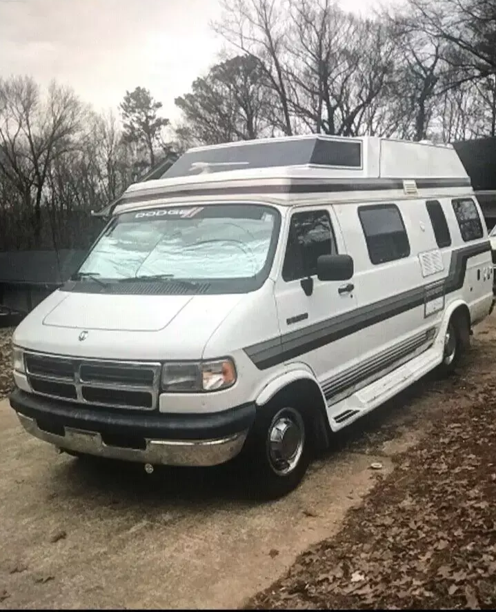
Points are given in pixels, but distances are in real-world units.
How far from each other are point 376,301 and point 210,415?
1751 millimetres

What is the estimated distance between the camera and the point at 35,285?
6582 mm

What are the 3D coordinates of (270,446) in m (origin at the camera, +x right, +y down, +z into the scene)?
(0.12, 0.75, 3.48)

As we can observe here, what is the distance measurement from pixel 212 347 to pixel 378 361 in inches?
68.7

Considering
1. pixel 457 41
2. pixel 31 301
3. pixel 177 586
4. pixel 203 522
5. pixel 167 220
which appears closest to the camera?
pixel 177 586

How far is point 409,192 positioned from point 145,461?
124 inches

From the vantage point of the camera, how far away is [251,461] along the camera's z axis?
3408 millimetres

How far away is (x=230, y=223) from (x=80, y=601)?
2181 mm

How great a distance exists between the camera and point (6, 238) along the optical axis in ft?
18.9

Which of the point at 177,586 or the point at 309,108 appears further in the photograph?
the point at 309,108

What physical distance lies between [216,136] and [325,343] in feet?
7.99

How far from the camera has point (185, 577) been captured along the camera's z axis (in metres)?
2.87

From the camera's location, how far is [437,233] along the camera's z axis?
18.0ft

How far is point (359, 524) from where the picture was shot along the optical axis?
10.6ft

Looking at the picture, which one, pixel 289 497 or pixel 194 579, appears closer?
pixel 194 579

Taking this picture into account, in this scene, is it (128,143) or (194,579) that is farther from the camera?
(128,143)

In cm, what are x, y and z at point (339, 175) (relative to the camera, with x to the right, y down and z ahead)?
(62, -88, 436)

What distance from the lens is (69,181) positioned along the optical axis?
17.9ft

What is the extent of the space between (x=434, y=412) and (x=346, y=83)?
105 inches

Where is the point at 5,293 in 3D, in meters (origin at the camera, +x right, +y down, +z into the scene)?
(-2.76, -0.14, 7.39)

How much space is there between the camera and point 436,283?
533cm

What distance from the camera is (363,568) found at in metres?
2.83

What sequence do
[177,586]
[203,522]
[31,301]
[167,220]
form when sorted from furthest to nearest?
[31,301] → [167,220] → [203,522] → [177,586]
